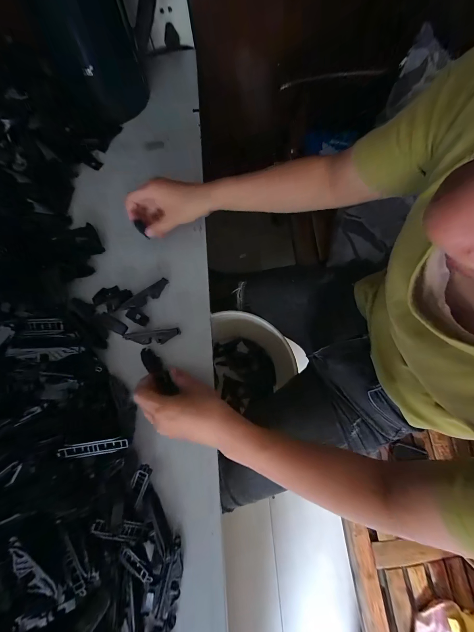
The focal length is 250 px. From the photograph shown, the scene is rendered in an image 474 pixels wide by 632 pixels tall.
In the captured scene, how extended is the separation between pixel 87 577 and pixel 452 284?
0.473 m

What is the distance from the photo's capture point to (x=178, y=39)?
0.521m

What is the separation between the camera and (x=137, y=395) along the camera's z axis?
0.963 feet

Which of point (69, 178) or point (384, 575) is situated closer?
point (69, 178)

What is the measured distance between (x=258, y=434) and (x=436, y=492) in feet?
0.547

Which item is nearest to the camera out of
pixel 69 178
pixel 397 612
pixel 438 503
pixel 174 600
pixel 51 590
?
pixel 438 503

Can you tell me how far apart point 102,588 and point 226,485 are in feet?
0.647

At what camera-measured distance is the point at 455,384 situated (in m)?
0.221

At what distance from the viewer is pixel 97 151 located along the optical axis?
1.474ft

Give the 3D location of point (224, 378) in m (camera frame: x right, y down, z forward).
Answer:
(-0.044, 0.216, 0.855)

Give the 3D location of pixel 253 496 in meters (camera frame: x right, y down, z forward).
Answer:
(0.028, 0.318, 0.438)

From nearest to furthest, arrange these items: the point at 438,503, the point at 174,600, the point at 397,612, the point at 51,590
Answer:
the point at 438,503 < the point at 51,590 < the point at 174,600 < the point at 397,612

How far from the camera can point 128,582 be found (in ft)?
0.924

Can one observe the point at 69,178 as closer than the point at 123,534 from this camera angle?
No

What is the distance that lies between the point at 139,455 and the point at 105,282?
258 millimetres

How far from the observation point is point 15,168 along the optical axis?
39.2cm

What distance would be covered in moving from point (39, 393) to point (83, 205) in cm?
31.1

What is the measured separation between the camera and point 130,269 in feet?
1.310

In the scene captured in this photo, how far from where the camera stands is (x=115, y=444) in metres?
0.297

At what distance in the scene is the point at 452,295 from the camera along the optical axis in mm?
219

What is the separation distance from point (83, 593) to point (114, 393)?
0.206 meters

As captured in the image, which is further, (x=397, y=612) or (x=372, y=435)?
(x=397, y=612)

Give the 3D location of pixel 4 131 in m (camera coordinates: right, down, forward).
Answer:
(-0.370, -0.294, 0.397)
